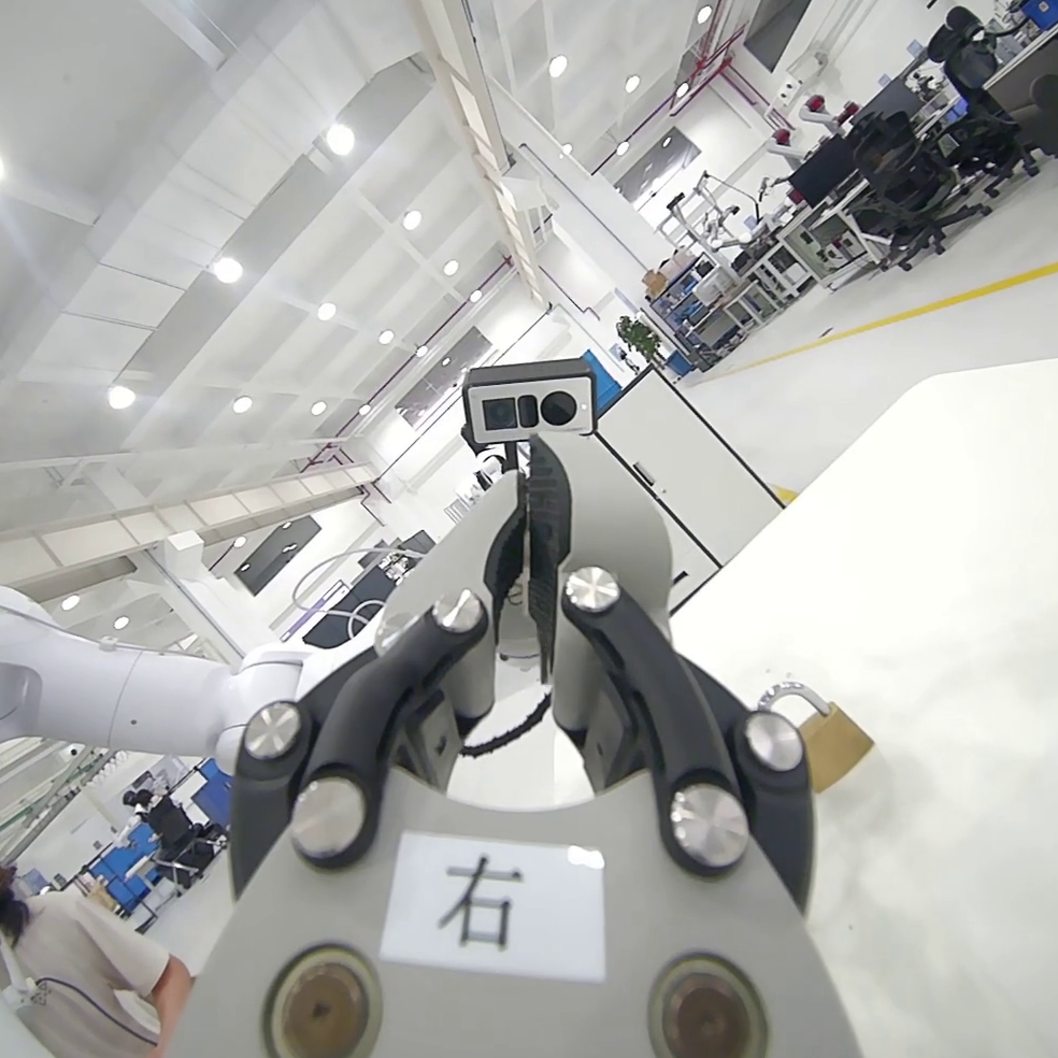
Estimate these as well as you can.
Sweeping sideways from the photo's centre, which direction gets you to the padlock before you hit the edge, left or right? right
Hooking the padlock and towing it leftward across the picture would take it which way, toward the centre or away from the centre? toward the centre
